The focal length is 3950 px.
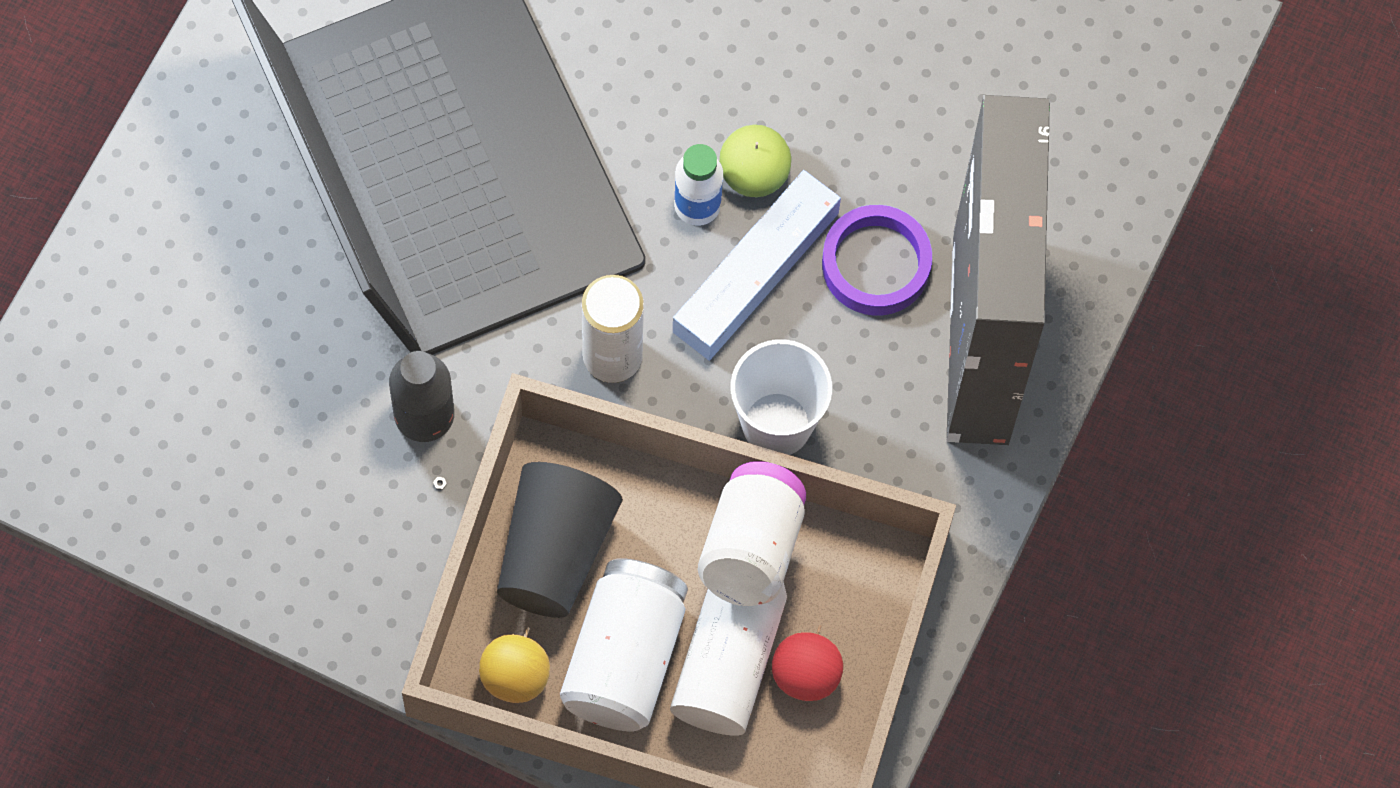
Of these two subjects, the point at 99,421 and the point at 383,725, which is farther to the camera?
the point at 383,725

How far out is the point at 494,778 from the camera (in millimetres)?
4174

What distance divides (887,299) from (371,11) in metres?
0.544

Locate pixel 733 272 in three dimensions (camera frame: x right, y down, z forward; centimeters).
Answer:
(3.0, -10.7, 349.4)

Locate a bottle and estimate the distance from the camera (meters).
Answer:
(698, 185), 3.474 meters

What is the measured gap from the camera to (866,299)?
350.3 centimetres

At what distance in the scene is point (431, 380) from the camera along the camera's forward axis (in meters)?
3.375

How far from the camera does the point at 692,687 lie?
3338 millimetres

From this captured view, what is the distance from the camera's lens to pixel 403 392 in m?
3.390

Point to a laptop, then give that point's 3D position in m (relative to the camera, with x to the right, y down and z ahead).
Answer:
[448,163], at (-0.226, -0.207, 3.550)

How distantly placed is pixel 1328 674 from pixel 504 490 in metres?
1.166

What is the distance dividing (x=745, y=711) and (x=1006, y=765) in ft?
2.961

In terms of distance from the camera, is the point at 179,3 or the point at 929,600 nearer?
the point at 929,600

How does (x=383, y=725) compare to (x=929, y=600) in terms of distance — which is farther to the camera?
(x=383, y=725)

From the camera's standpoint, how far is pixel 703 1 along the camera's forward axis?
3624 mm

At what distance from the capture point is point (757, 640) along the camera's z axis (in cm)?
335.6

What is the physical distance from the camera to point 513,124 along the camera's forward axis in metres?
3.566

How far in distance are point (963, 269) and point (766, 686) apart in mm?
397

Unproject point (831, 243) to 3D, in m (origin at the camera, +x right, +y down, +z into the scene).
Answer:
(0.117, -0.134, 3.520)
